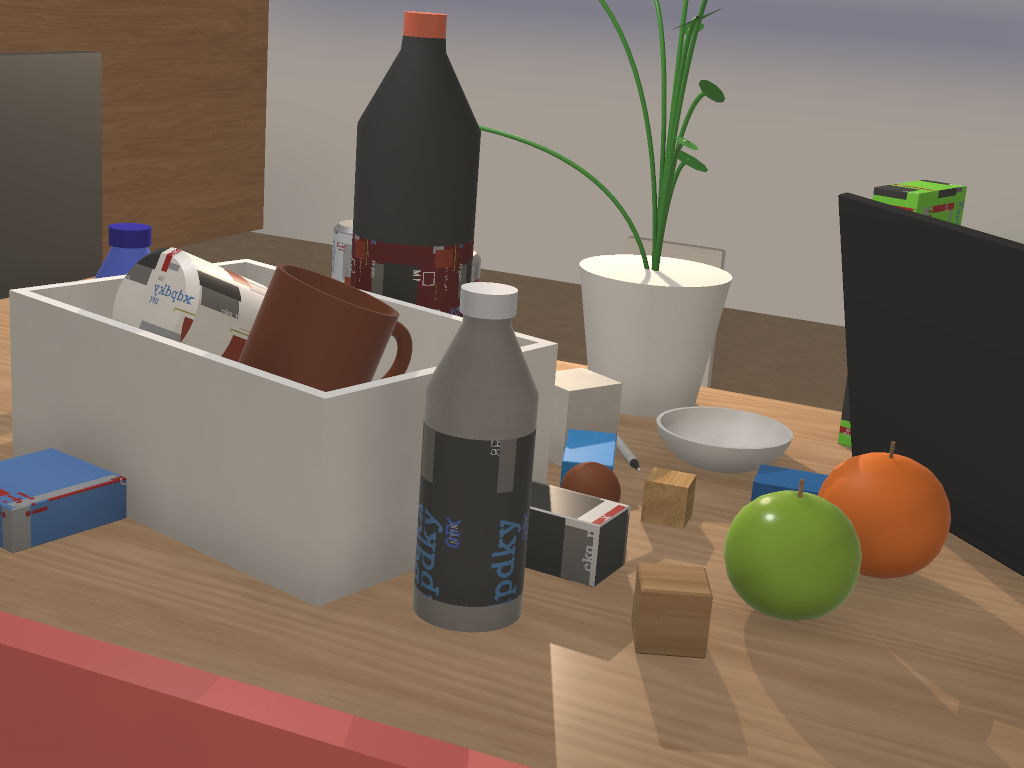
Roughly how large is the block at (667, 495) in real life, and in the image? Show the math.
Real span ≈ 3.8 cm
Edge pixels: (663, 525), (672, 470)
Span in the image = sqrt((672 - 663)^2 + (525 - 470)^2) = 56 px
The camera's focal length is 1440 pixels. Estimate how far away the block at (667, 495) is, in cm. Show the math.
Distance = focal length * real span / span in the image = 1440 * 3.8 / 56 = 97.7 cm
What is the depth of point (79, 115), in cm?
146.0
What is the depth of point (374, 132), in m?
0.990
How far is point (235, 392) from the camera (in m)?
0.805
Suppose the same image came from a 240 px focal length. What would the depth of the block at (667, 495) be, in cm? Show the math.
Distance = focal length * real span / span in the image = 240 * 3.8 / 56 = 16.3 cm
